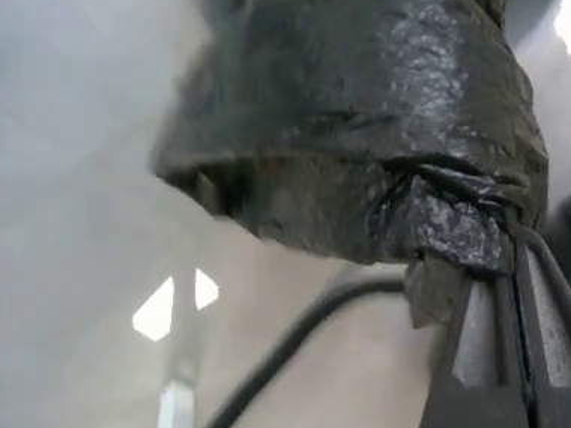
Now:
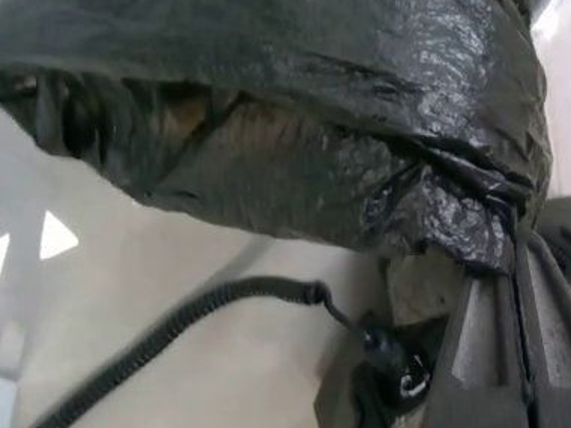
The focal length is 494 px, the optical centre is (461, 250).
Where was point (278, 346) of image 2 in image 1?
[390, 344]
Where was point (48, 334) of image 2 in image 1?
[210, 347]
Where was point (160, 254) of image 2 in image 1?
[283, 271]
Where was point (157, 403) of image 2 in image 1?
[297, 402]
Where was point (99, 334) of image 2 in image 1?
[246, 345]
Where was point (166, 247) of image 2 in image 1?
[287, 264]
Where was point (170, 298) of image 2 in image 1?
[296, 308]
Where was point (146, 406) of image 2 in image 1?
[289, 406]
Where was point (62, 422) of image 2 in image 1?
[228, 422]
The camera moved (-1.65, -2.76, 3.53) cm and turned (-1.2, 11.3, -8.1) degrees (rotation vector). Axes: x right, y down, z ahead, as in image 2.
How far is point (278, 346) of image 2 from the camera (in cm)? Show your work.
In image 1: (390, 344)
Lens distortion: small
Without the rotation = (390, 344) rotated by (1.2, -11.3, 8.1) degrees = (274, 319)
Parallax in y = 319 - 346 = -27 px
Pixels from centre = 319 - 250 = 69 px
Depth = (focal length · move down - pixels from centre · move ahead) / parallax = (494 · (-2.76) - 69 · 3.53) / (-27) = (-1363.44 - 243.57) / (-27) = -1607.01 / (-27) = 59.5 cm
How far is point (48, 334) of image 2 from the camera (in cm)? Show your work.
In image 1: (210, 347)
Lens distortion: small
Without the rotation = (210, 347) rotated by (1.2, -11.3, 8.1) degrees = (61, 300)
Parallax in y = 300 - 334 = -34 px
Pixels from centre = 300 - 250 = 50 px
Depth = (focal length · move down - pixels from centre · move ahead) / parallax = (494 · (-2.76) - 50 · 3.53) / (-34) = (-1363.44 - 176.5) / (-34) = -1539.94 / (-34) = 45.3 cm
